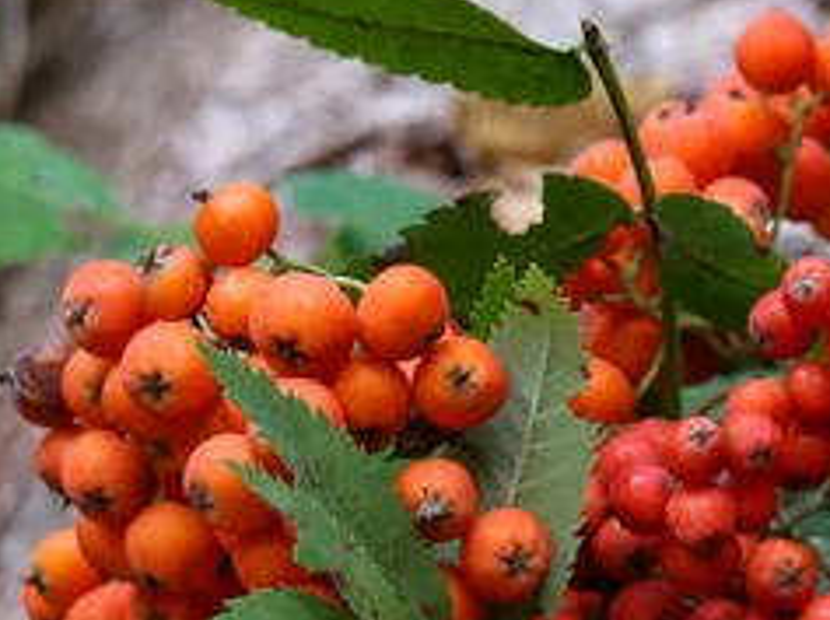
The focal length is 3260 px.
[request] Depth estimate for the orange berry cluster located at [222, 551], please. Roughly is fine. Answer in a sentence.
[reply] In this image, the depth of the orange berry cluster located at [222, 551] is roughly 362 millimetres.
